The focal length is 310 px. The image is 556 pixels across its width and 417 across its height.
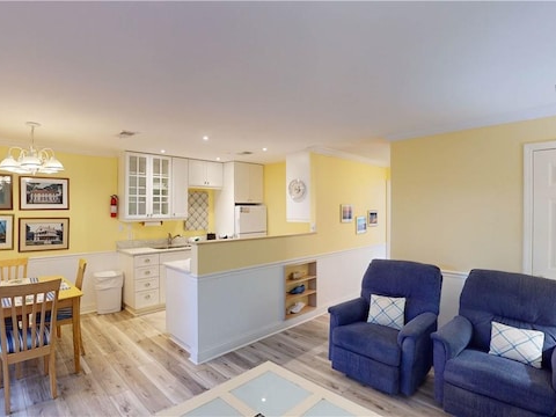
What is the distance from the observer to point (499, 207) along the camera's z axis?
10.8ft

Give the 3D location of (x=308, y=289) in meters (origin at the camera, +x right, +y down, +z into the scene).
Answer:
(0.43, 1.19, 4.67)

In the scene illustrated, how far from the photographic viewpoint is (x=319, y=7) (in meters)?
1.38

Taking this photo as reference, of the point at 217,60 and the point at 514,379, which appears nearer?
the point at 217,60

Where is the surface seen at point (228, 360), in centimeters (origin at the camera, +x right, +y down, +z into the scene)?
(-53, 160, 323)

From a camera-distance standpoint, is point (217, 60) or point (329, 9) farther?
point (217, 60)

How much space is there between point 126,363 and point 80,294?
33.7 inches

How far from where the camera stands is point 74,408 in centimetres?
231

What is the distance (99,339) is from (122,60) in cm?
325

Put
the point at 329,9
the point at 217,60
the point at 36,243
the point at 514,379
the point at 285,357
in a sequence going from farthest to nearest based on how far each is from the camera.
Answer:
the point at 36,243 → the point at 285,357 → the point at 514,379 → the point at 217,60 → the point at 329,9

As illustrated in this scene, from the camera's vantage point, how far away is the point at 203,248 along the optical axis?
319 cm

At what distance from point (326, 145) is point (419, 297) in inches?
90.1

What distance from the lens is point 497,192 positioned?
331cm

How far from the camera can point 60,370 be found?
2820 mm

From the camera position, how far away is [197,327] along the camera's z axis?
3169 millimetres

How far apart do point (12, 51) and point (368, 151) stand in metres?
4.39

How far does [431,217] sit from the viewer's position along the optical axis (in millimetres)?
3708

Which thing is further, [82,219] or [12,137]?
[82,219]

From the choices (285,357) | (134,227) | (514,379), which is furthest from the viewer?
(134,227)

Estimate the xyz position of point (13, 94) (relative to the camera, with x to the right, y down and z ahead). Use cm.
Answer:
(-201, -87, 218)

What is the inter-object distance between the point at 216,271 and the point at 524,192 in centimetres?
308

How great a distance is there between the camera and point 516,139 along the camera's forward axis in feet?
10.5

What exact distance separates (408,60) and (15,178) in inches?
186
